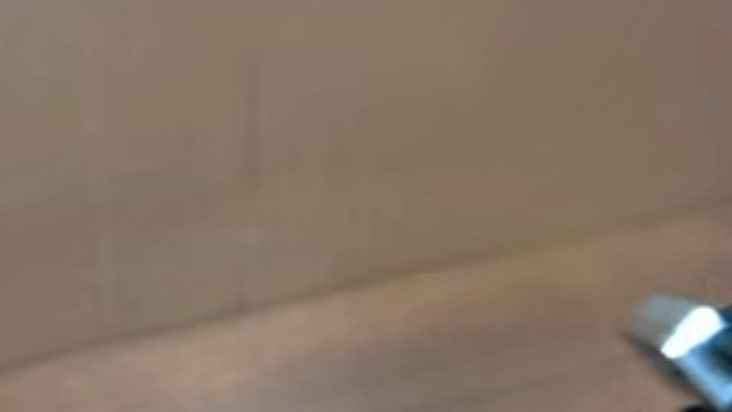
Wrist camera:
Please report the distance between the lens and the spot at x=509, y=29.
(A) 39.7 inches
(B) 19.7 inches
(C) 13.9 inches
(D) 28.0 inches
(D)
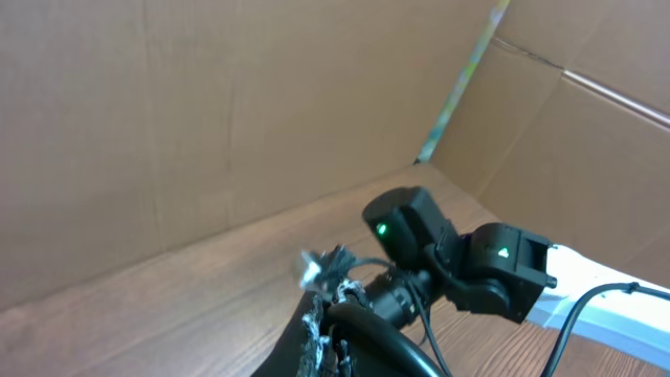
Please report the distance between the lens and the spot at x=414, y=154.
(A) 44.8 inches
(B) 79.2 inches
(A)
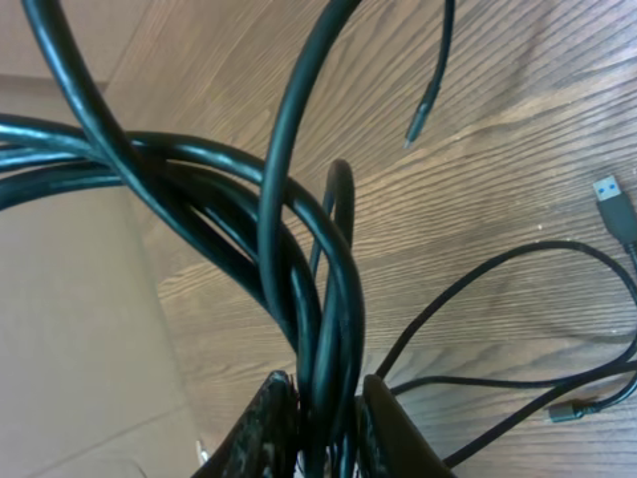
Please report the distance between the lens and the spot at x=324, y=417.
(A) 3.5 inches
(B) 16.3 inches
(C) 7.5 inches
(A)
